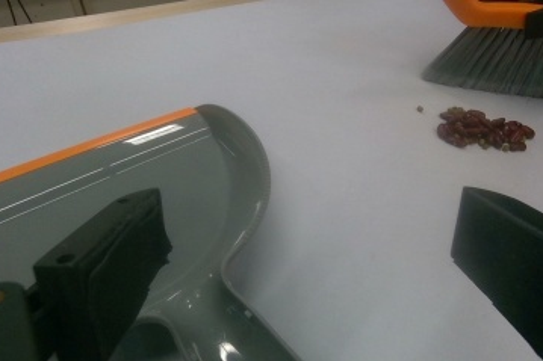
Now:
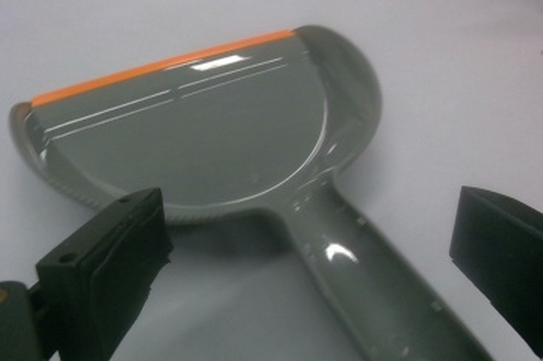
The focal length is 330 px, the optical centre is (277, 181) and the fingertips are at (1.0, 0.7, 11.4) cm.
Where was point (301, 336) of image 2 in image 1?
out of view
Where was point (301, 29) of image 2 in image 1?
[201, 107]
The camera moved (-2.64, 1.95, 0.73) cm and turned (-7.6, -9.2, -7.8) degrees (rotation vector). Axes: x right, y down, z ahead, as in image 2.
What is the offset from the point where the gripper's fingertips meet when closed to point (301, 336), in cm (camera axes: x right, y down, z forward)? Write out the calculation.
Same point in image 1: out of view, so can't triangulate
Depth ≈ 12.5 cm
Right of the camera = (x − centre x) × depth / focal length = (301 − 277) × 12.5 / 330 = 0.9 cm
Down from the camera = (y − centre y) × depth / focal length = (336 − 181) × 12.5 / 330 = 5.9 cm
From the fingertips = (right, down, depth) − fingertips = (0.9, 5.9, 12.5) − (1.0, 0.7, 11.4) = (-0.1, 5.2, 1.1) cm
If I closed now, would that point be between the fingertips? no
